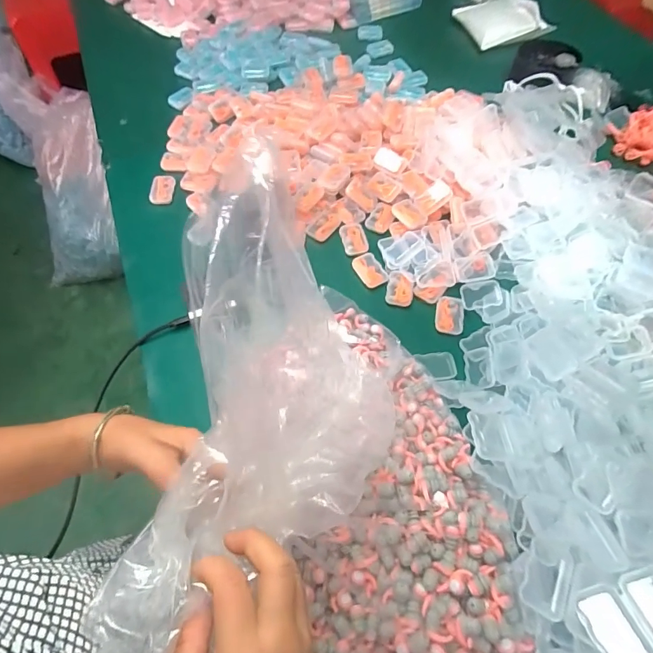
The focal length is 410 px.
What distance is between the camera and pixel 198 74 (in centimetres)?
86.3

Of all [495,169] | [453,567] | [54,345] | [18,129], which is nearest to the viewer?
[453,567]

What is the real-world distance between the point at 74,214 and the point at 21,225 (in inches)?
35.24

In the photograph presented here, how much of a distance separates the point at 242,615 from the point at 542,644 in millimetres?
272

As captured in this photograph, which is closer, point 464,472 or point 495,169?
point 464,472

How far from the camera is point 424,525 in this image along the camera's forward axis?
0.379 meters

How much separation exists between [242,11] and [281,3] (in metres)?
0.094

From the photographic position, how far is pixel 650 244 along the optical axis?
55.5 centimetres

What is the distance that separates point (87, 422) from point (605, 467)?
1.506 ft

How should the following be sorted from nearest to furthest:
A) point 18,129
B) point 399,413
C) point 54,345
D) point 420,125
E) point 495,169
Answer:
1. point 399,413
2. point 495,169
3. point 420,125
4. point 54,345
5. point 18,129

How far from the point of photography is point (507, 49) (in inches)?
35.47

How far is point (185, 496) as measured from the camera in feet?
0.863

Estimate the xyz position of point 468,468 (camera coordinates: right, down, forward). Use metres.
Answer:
(0.141, 0.141, 0.405)

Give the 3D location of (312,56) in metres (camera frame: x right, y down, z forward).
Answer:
(-0.029, -0.555, 0.837)

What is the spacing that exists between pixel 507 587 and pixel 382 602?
106 millimetres

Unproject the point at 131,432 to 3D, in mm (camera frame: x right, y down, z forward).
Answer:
(-156, 85, 326)

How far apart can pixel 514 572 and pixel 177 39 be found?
1188 millimetres

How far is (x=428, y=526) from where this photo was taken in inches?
14.88

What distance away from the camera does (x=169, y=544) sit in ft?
0.825

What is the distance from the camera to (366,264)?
0.608 meters

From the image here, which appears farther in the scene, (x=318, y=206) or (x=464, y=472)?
(x=318, y=206)

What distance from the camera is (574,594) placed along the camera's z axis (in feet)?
1.096

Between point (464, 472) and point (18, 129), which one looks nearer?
point (464, 472)
